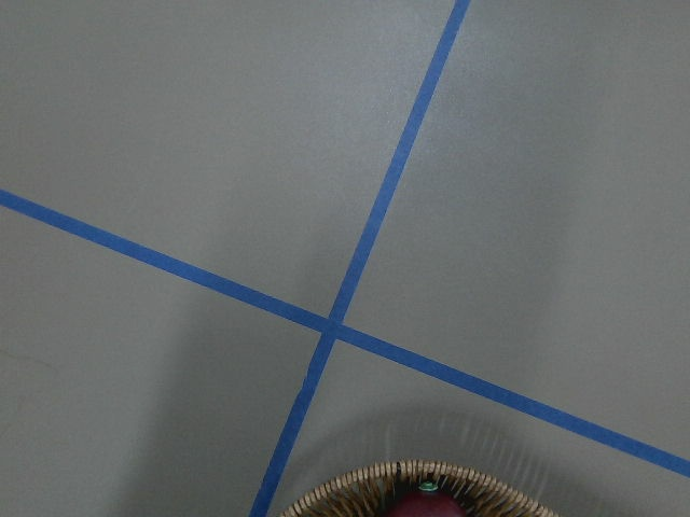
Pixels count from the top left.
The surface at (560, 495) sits 32.0 centimeters from the camera.
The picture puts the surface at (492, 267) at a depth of 34.3 centimeters.
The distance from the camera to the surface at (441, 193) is 35.0 centimeters.
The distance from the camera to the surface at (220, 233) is 34.2 centimeters.
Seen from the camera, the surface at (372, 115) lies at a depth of 35.9 centimeters.
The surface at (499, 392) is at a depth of 32.9 centimeters.
